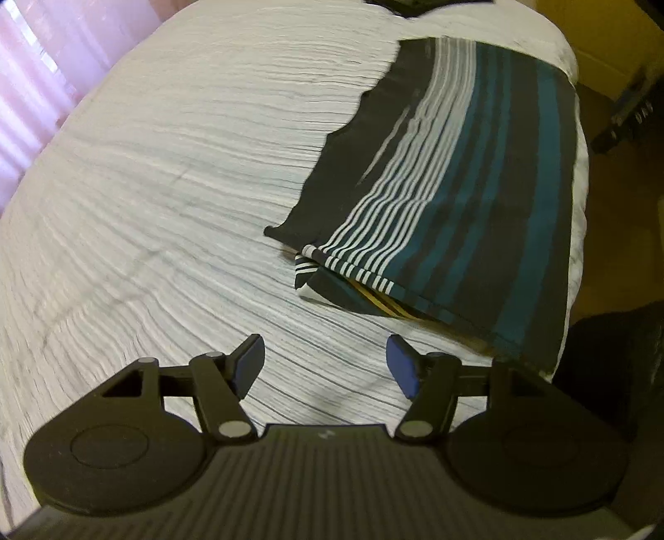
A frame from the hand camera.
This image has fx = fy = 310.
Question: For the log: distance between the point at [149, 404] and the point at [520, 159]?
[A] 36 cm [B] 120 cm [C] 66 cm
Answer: [A] 36 cm

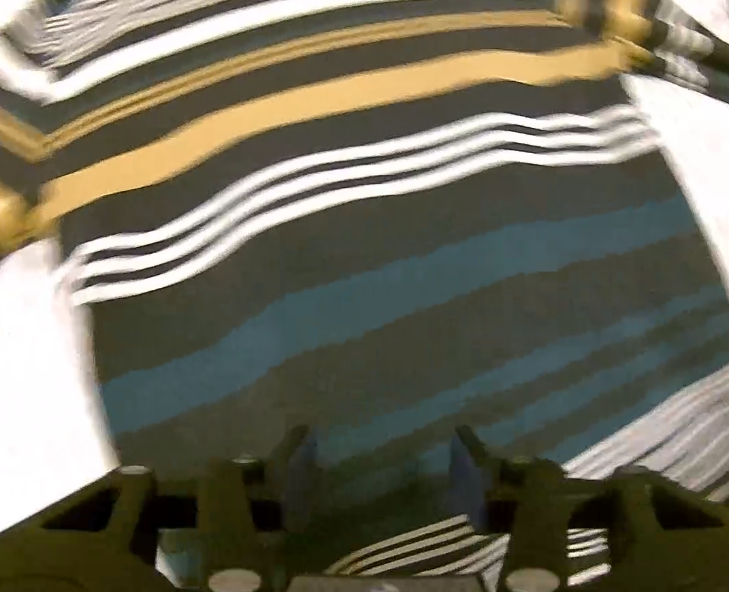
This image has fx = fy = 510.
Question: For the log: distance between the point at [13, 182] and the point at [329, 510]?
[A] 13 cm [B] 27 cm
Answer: [B] 27 cm

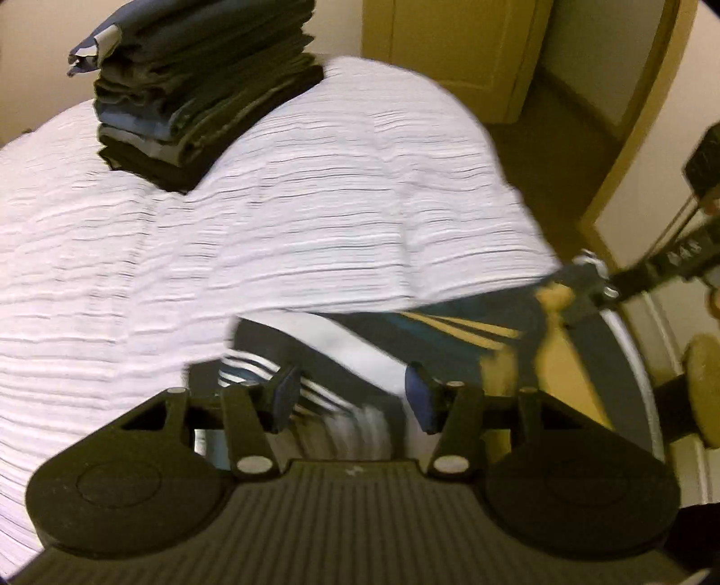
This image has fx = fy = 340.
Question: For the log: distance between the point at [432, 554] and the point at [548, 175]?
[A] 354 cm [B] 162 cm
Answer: [B] 162 cm

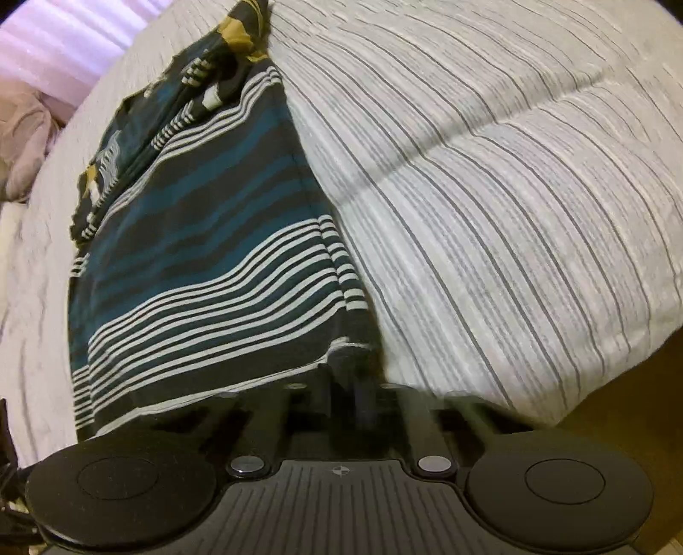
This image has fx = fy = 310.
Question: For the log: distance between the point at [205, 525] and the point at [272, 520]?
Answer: 1 cm

